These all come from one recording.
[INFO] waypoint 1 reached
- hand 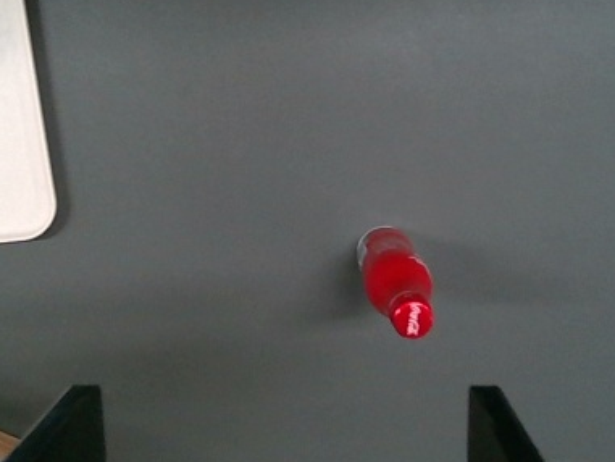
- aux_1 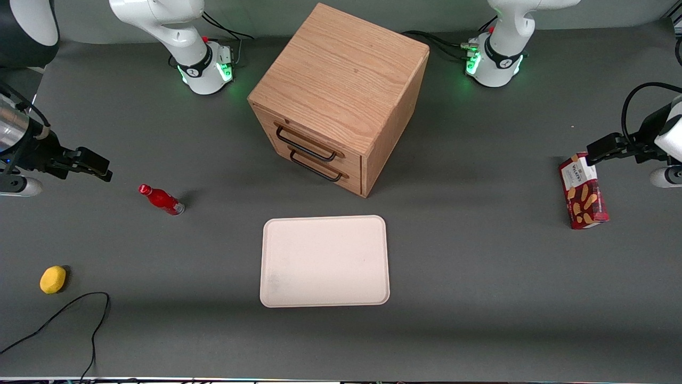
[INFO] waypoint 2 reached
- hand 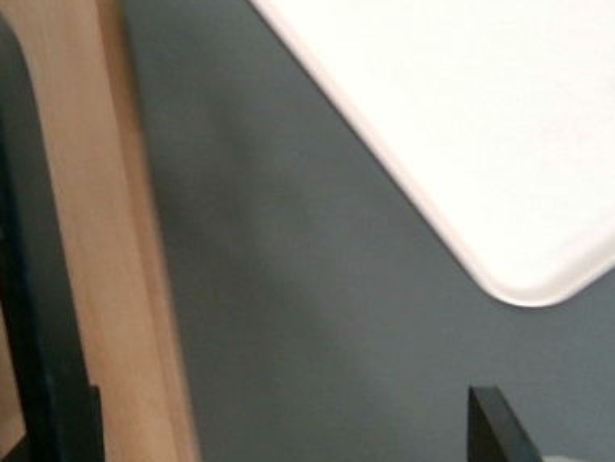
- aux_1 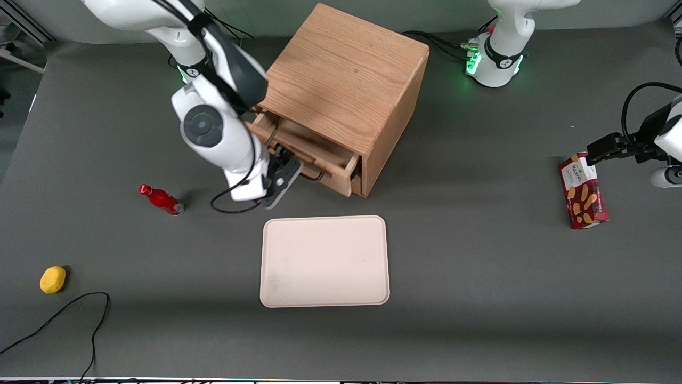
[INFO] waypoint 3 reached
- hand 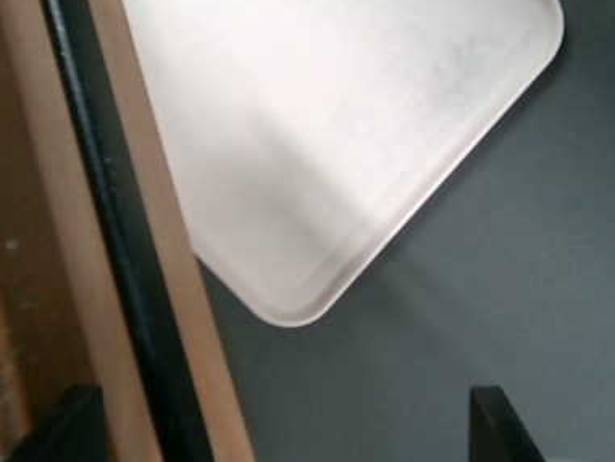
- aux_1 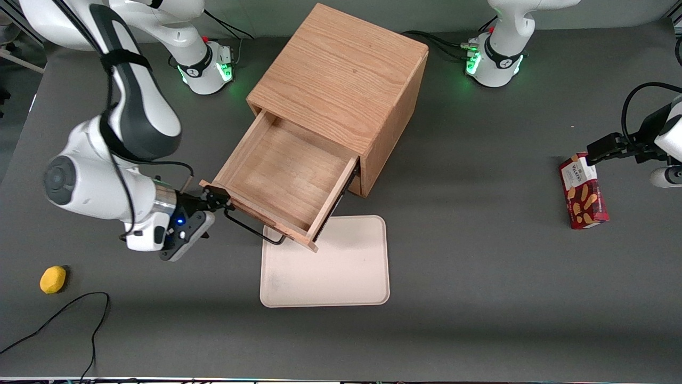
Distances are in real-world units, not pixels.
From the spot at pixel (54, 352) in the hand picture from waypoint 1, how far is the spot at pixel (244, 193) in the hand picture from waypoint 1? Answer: 24.5 centimeters
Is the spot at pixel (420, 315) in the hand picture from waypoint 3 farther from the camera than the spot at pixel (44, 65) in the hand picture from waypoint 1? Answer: no
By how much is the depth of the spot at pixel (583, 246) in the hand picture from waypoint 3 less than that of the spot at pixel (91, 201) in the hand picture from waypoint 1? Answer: 22.0 centimeters
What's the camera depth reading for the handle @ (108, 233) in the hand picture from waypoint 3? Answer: 15.1 centimeters
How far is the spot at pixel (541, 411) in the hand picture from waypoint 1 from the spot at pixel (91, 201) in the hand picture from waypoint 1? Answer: 49.0 centimeters
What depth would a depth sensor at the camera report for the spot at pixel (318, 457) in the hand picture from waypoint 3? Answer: 41.9 centimeters
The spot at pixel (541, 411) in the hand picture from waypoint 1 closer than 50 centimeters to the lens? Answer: no
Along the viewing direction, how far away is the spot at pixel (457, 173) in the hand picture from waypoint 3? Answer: 38.4 centimeters
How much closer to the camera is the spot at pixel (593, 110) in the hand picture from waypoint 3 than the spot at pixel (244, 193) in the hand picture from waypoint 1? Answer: 22.7 centimeters
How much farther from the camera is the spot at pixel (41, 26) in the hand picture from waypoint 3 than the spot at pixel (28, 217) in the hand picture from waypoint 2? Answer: 6.9 centimeters
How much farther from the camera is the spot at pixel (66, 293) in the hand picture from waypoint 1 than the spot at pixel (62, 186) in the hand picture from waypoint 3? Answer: 43.4 centimeters
